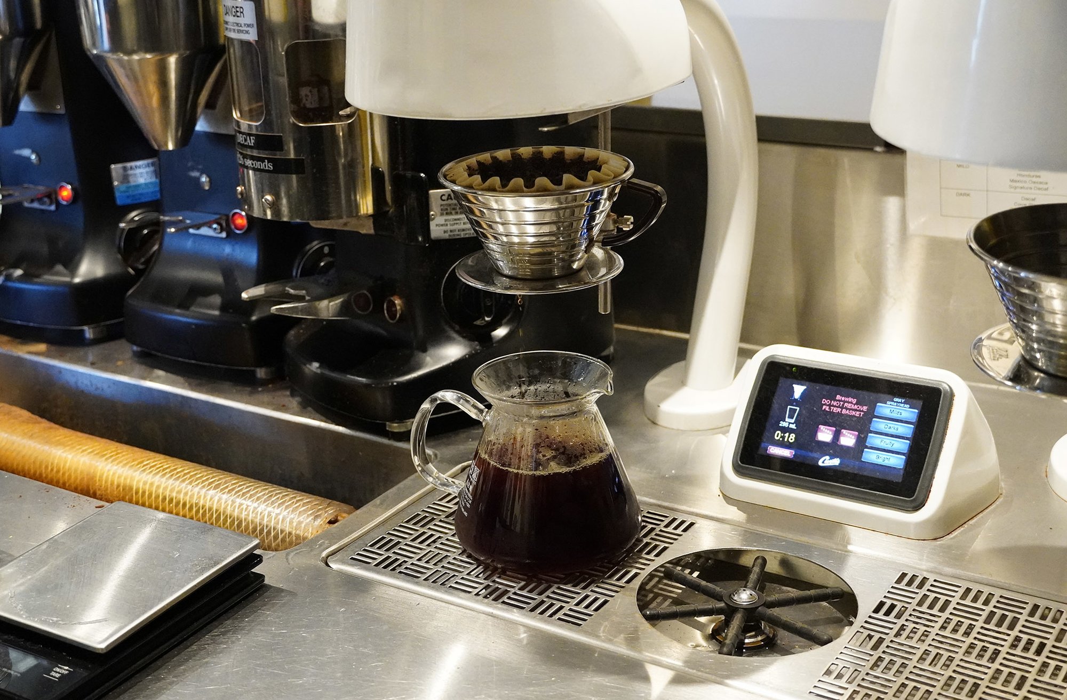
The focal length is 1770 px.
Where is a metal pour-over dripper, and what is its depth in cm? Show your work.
Position in the image: (546, 210)
Opposite edges: (463, 212), (666, 202)
Apparent span = √((666 − 463)² + (212 − 202)²) = 203 px
Physical span ≈ 11.9 cm
Distance = focal length × physical span ÷ apparent span = 1770 × 11.9 ÷ 203 = 103.8 cm
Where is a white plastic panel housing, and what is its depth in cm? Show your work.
Position in the image: (949, 473)
Opposite edges: (727, 441), (998, 473)
Apparent span = √((998 − 727)² + (473 − 441)²) = 273 px
Physical span ≈ 17.8 cm
Distance = focal length × physical span ÷ apparent span = 1770 × 17.8 ÷ 273 = 115.4 cm
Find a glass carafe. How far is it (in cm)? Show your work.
Position in the image: (539, 466)
Opposite edges: (509, 355), (566, 571)
Apparent span = √((566 − 509)² + (571 − 355)²) = 223 px
Physical span ≈ 13.7 cm
Distance = focal length × physical span ÷ apparent span = 1770 × 13.7 ÷ 223 = 108.7 cm
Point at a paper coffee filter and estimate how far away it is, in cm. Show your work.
Position in the image: (536, 170)
Opposite edges: (445, 174), (626, 163)
Apparent span = √((626 − 445)² + (174 − 163)²) = 181 px
Physical span ≈ 10.9 cm
Distance = focal length × physical span ÷ apparent span = 1770 × 10.9 ÷ 181 = 106.6 cm
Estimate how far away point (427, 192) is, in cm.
125.5
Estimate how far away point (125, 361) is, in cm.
152.1
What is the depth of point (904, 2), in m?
0.85
